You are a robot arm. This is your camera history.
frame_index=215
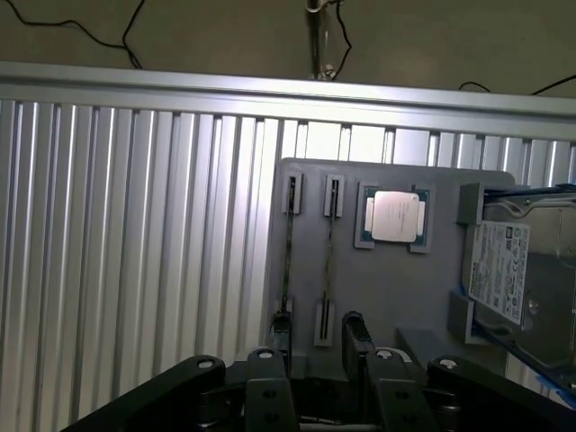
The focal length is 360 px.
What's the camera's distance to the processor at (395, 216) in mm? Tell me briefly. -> Estimated at 298 mm.
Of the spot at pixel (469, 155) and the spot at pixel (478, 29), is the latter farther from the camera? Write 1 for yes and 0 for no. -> 1
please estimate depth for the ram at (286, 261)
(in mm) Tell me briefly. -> Maybe 317 mm.
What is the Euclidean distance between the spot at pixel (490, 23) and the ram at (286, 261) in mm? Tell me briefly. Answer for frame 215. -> roughly 1190 mm
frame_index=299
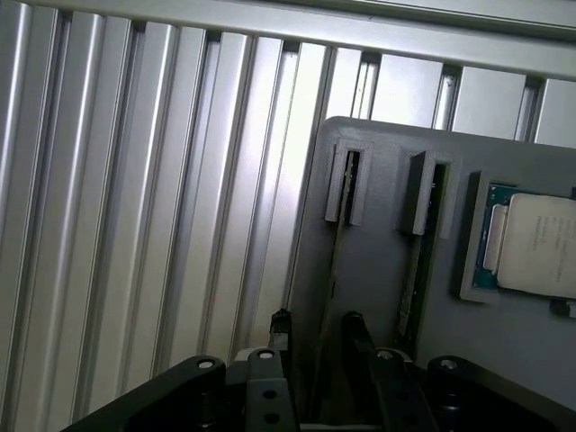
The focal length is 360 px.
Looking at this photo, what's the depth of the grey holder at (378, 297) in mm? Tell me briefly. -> About 168 mm.
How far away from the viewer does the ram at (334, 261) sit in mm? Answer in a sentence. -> That's 166 mm.
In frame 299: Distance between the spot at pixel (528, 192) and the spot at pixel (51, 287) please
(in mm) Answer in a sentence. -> They're about 235 mm apart.
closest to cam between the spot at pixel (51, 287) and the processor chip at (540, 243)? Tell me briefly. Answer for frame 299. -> The processor chip at (540, 243), I think.
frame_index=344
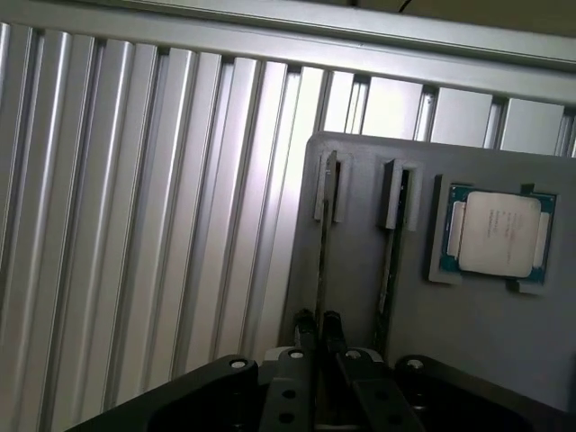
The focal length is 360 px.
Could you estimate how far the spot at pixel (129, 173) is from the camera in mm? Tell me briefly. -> 215 mm, roughly.
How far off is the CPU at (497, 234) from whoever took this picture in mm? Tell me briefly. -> 185 mm, roughly.
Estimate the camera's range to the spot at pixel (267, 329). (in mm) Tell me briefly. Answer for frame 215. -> Approximately 322 mm.
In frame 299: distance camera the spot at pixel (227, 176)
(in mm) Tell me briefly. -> Around 177 mm.
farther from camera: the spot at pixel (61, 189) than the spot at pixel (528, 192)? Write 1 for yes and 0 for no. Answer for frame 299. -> 1
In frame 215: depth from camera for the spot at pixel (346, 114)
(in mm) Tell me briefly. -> 319 mm from the camera.
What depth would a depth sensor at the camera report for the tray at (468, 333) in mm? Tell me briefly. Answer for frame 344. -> Maybe 200 mm.
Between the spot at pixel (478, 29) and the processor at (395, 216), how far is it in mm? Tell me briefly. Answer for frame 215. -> 1111 mm or so.
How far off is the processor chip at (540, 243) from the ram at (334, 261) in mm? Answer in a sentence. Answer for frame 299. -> That's roughly 88 mm.
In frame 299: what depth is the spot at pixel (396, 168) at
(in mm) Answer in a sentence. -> The depth is 166 mm.
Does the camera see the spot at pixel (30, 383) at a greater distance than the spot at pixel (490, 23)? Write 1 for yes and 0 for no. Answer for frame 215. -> 0
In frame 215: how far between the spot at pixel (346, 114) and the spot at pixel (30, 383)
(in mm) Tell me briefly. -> approx 400 mm
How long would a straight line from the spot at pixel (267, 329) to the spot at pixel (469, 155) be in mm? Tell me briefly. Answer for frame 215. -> approx 239 mm
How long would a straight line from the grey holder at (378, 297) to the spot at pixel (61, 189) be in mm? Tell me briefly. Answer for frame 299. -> About 170 mm, straight-line.
